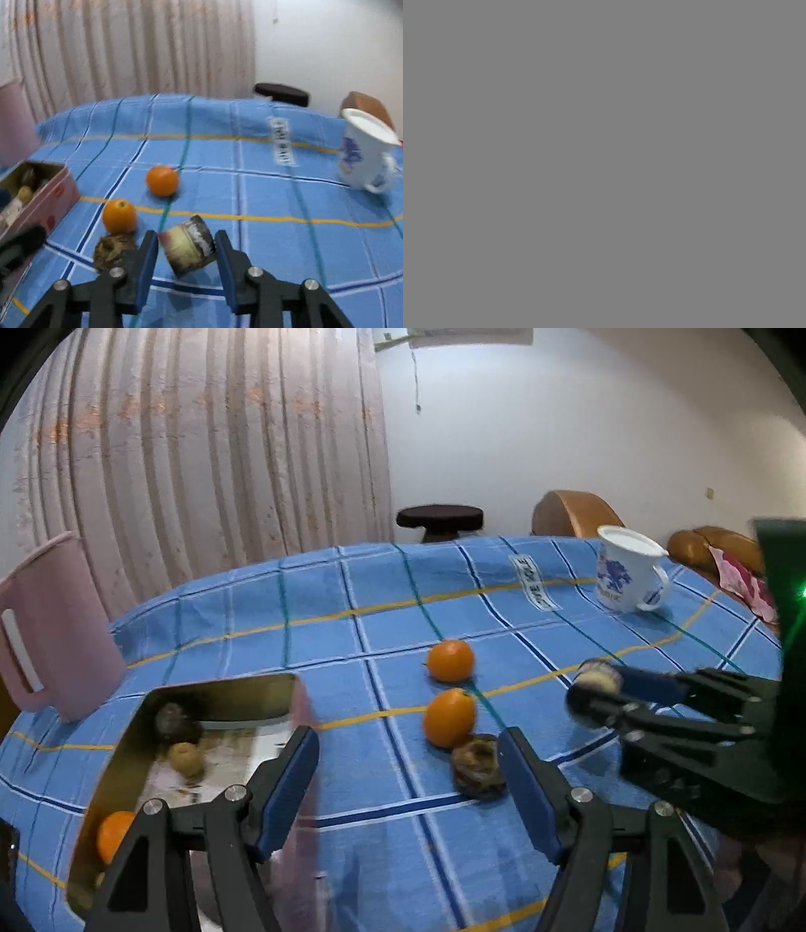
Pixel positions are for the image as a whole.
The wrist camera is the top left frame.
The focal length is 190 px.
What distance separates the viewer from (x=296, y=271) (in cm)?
12.8

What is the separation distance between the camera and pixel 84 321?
0.08 metres

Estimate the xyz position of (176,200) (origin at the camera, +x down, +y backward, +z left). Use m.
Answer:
(0.040, -0.209, 0.028)

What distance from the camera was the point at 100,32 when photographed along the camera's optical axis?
0.86 m

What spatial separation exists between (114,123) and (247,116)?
0.848ft

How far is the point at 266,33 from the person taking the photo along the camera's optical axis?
6.345 ft

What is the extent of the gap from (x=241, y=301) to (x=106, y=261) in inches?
4.39

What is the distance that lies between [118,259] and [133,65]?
1313 mm

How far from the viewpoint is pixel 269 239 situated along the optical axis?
0.521 feet

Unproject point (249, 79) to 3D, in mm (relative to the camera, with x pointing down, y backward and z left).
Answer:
(-1097, -2243, -624)

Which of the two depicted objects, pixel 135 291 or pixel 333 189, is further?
pixel 333 189

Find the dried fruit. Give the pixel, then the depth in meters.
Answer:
(111, 250), 0.129 meters

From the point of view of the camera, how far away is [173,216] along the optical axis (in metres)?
0.19

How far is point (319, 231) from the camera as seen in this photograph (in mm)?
162

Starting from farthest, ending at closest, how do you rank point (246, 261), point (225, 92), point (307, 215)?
point (225, 92) > point (307, 215) > point (246, 261)

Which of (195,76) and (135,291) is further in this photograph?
(195,76)

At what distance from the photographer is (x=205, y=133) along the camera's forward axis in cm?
31.9

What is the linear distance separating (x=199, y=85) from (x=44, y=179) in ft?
5.37

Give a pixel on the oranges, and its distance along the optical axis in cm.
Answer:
[119, 216], 15.1 cm
